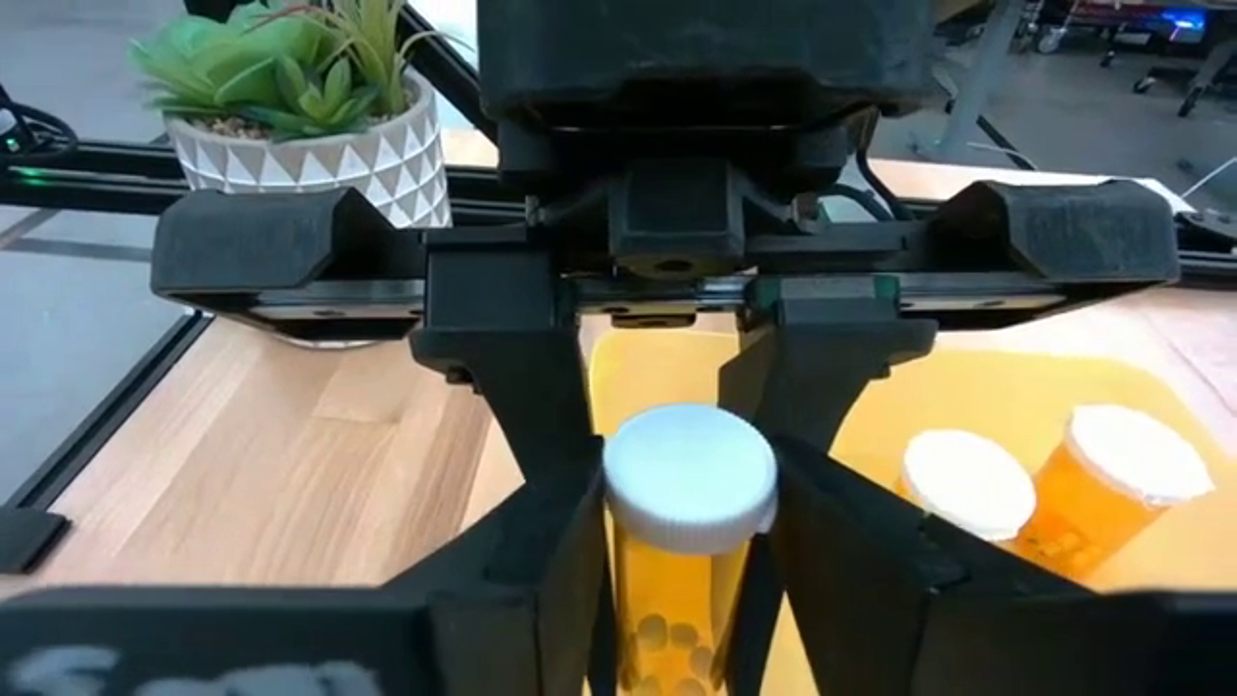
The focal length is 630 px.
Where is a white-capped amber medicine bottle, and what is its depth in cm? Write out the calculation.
Position in the image: (1123, 470)
Edges: (1064, 437), (1132, 536)
Size in pixels = √((1132 - 1064)² + (536 - 437)²) = 120 px
Physical size ≈ 4.5 cm
Distance from the camera = focal length · physical size / size in pixels = 630 · 4.5 / 120 = 23.6 cm
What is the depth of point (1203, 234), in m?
0.47
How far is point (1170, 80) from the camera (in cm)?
337.9
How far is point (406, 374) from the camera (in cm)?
35.0
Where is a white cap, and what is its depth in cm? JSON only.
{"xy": [689, 463], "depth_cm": 9.4}
